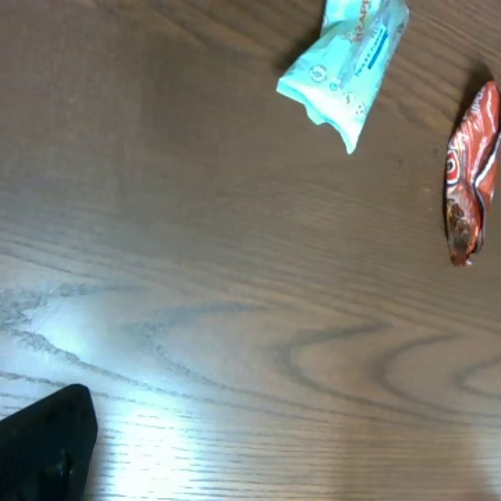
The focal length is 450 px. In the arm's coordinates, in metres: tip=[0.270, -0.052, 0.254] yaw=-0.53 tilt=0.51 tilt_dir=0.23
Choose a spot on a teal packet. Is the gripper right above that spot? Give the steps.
Teal packet: pixel (330, 81)
Where the gripper would land: (171, 258)
Gap right in the picture ≈ 0.112 m
Gap up in the picture ≈ 0.132 m
Picture right, in the arm's axes = (cos(yaw), sin(yaw)) = (cos(-0.53), sin(-0.53)) = (0.863, -0.506)
Picture up, in the arm's axes = (-sin(yaw), cos(yaw)) = (0.506, 0.863)
Move = gap right × picture right + gap up × picture up = 0.112 × (0.863, -0.506) + 0.132 × (0.506, 0.863) = (0.163, 0.057) m
New position = tip + move = (0.270, -0.052) + (0.163, 0.057) = (0.433, 0.005) m
Distance to move = √(0.163² + 0.057²) = 0.173 m
Lined up (within 0.02 m)? 0.173 ≥ 0.02, so no
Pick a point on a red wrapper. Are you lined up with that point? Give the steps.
Red wrapper: pixel (469, 180)
Where the gripper would land: (171, 258)
Gap right in the picture ≈ 0.262 m
Gap up in the picture ≈ 0.064 m
Picture right, in the arm's axes = (cos(yaw), sin(yaw)) = (cos(-0.53), sin(-0.53)) = (0.863, -0.506)
Picture up, in the arm's axes = (-sin(yaw), cos(yaw)) = (0.506, 0.863)
Move = gap right × picture right + gap up × picture up = 0.262 × (0.863, -0.506) + 0.064 × (0.506, 0.863) = (0.258, -0.077) m
New position = tip + move = (0.270, -0.052) + (0.258, -0.077) = (0.528, -0.129) m
Distance to move = √(0.258² + (-0.077)²) = 0.269 m
Lined up (within 0.02 m)? 0.269 ≥ 0.02, so no
